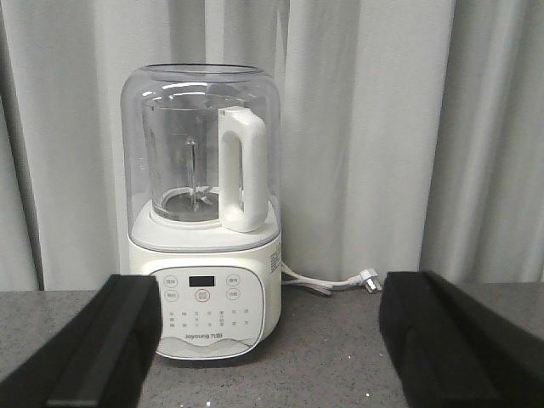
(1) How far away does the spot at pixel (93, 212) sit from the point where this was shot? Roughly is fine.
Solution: Estimated at 0.67 m.
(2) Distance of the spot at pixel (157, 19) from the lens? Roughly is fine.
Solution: 0.57 m.
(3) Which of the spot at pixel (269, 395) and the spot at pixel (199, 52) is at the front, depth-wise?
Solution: Should be the spot at pixel (269, 395).
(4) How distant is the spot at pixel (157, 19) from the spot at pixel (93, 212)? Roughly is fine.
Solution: Close to 0.31 m.
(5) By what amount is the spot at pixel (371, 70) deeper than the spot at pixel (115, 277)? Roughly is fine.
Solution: The spot at pixel (371, 70) is farther by 0.54 m.
